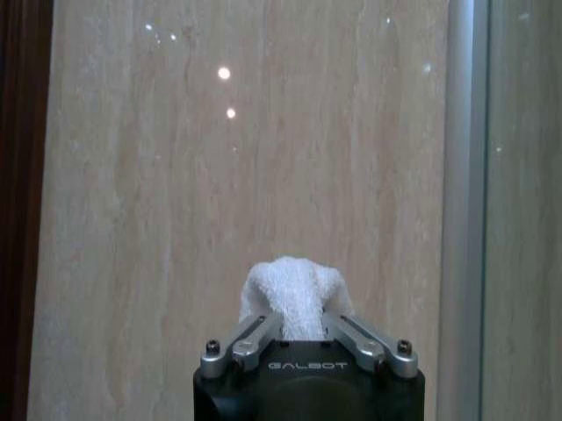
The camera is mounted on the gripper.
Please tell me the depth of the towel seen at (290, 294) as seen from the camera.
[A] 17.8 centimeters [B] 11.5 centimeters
A
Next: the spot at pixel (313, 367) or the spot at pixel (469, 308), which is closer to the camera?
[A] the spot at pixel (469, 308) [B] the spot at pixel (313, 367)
B
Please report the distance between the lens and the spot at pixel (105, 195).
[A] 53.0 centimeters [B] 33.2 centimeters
B
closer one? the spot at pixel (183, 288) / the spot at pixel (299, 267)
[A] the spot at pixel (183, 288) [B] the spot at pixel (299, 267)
B
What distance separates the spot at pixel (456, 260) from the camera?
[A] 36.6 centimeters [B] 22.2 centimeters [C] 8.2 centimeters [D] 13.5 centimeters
A
